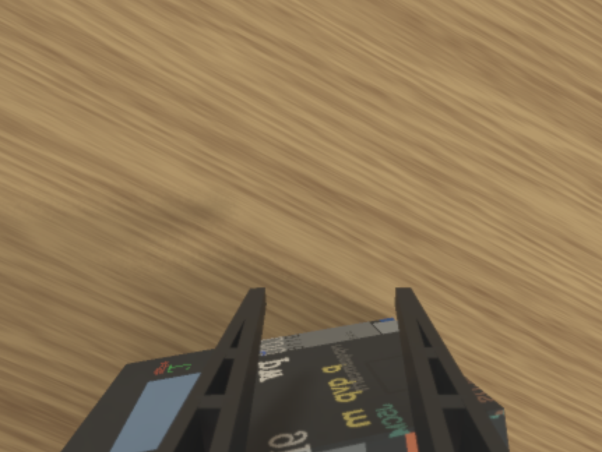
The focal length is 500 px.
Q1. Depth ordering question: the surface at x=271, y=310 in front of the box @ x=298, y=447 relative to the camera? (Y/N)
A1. N

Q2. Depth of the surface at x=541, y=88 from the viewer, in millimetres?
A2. around 198 mm

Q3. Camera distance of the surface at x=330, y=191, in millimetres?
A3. around 191 mm

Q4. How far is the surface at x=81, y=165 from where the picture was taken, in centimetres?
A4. around 18.1 cm

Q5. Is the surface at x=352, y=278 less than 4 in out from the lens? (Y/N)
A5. N

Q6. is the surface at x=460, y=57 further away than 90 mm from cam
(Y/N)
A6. Y

